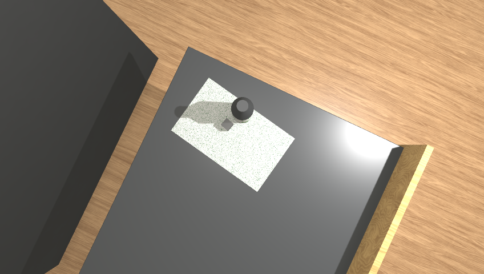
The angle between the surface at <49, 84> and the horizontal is 90°.
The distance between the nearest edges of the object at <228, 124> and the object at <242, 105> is 1.3 cm.
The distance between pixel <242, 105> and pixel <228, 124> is 16.1 cm.
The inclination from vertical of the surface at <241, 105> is 90°.
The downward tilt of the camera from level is 88°.
